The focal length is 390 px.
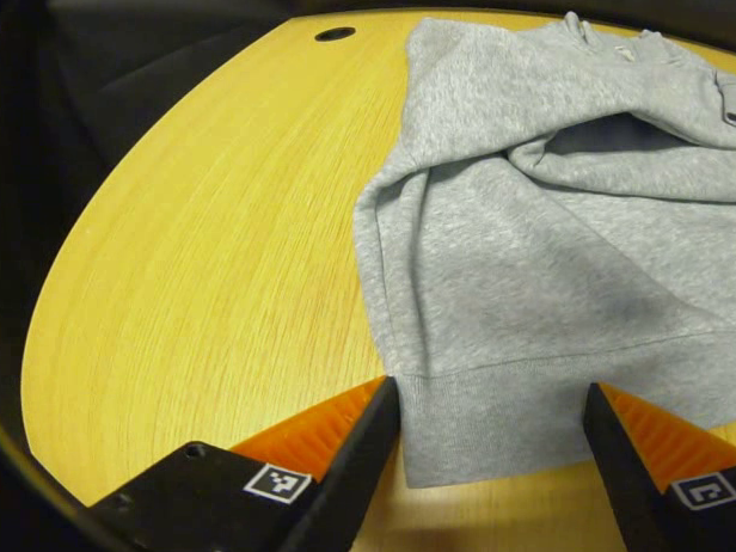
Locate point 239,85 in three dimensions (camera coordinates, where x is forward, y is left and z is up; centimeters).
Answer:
(36.7, 16.4, 22.7)

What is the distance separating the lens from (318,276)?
204 millimetres

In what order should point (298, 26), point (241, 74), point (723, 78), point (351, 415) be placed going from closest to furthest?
point (351, 415) → point (723, 78) → point (241, 74) → point (298, 26)

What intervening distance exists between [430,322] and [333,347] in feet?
0.159

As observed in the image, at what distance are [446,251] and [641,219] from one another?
0.376ft

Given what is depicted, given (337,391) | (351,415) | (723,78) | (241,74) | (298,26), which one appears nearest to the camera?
(351,415)

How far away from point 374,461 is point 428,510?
0.138 ft

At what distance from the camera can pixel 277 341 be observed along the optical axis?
188mm

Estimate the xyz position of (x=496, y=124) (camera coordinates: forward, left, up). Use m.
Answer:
(0.206, -0.074, 0.105)

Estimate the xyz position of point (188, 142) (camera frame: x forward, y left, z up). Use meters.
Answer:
(0.314, 0.181, 0.129)

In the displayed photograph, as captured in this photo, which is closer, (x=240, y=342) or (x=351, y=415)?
(x=351, y=415)

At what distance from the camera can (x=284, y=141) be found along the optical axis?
0.922 ft

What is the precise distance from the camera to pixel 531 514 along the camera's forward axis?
118 mm

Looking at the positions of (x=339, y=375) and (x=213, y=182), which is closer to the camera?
(x=339, y=375)

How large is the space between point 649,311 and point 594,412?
67mm

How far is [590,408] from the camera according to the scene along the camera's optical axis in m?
0.122

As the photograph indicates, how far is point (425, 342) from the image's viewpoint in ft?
0.549

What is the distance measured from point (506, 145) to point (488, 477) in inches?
7.91

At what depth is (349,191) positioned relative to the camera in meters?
0.235

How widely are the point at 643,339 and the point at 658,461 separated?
0.086 m

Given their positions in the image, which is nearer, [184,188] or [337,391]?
[337,391]

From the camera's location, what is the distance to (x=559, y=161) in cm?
19.8

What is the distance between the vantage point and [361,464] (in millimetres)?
110
